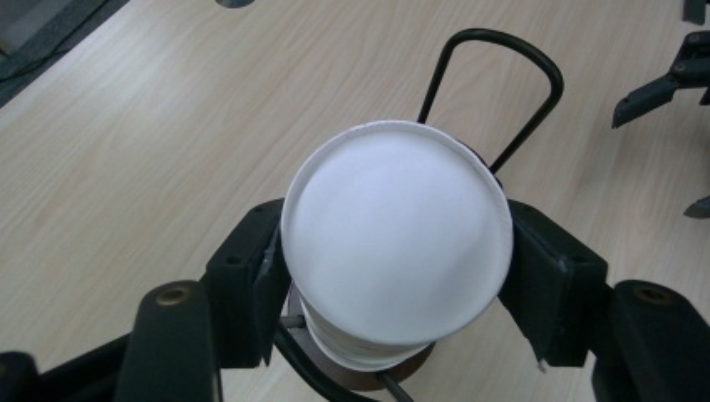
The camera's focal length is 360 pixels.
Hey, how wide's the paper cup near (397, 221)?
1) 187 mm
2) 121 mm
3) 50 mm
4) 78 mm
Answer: 3
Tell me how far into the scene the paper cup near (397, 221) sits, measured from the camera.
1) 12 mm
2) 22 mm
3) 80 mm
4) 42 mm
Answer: 3
